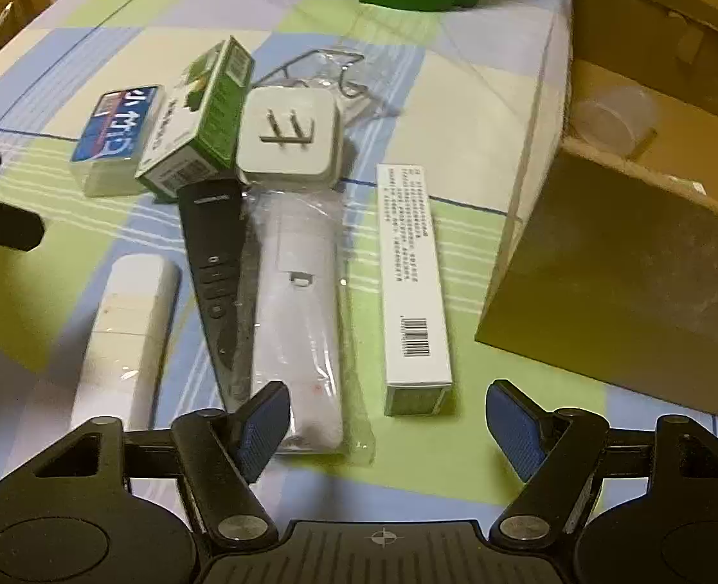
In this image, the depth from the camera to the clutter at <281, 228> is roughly 9.7 inches.
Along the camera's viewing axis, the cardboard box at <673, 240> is 5.5 inches out.
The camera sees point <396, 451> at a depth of 8.1 inches.
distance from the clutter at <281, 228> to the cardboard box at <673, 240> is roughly 7.2 inches
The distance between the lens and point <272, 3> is 16.8 inches.
